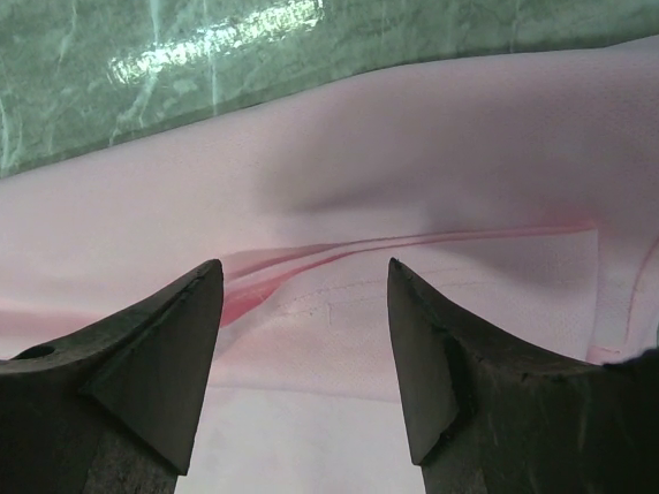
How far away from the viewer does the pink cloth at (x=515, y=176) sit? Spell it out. one hundred forty-nine millimetres
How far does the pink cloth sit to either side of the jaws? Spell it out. right seventy millimetres
